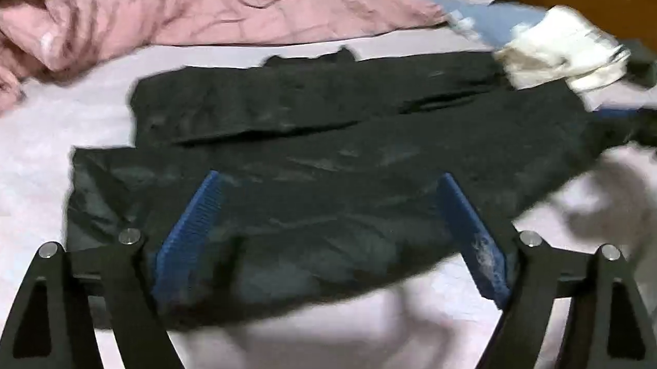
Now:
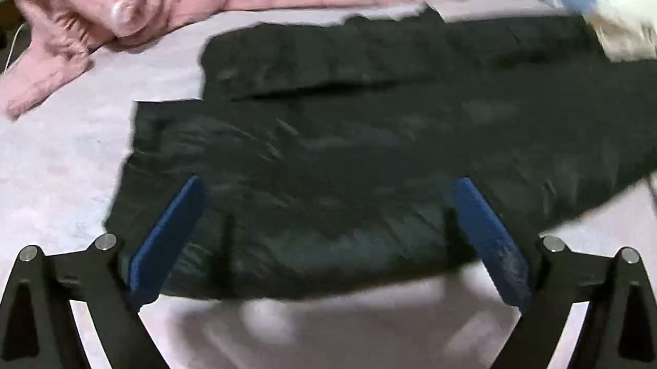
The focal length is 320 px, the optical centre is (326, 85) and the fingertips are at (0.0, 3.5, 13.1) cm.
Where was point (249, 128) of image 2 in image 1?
[181, 175]
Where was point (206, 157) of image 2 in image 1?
[145, 203]
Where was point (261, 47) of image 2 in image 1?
[187, 92]
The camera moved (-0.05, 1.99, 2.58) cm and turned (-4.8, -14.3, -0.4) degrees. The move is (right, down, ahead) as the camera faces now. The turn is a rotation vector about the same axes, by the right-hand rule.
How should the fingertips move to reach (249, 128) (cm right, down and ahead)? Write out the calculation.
Same point in image 1: (181, 175)
Lens distortion: too large to triangulate
Depth by eye: about 20.8 cm
Right of the camera = (x - centre x) * depth / focal length = (249 - 326) * 20.8 / 320 = -5.0 cm
Down from the camera = (y - centre y) * depth / focal length = (128 - 85) * 20.8 / 320 = 2.8 cm
From the fingertips = (right, down, depth) - fingertips = (-5.0, 2.8, 20.8) - (0.0, 3.5, 13.1) = (-5.0, -0.7, 7.7) cm
Would the fingertips close on that exact spot? no
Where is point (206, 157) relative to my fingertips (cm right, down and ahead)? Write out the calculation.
Same point in image 1: (145, 203)
Lens distortion: too large to triangulate
Depth by eye: about 18.3 cm
Right of the camera: about -7.4 cm
Down from the camera: about 4.4 cm
From the fingertips = (right, down, depth) - fingertips = (-7.4, 4.4, 18.3) - (0.0, 3.5, 13.1) = (-7.4, 0.9, 5.2) cm
Would the fingertips close on that exact spot? no
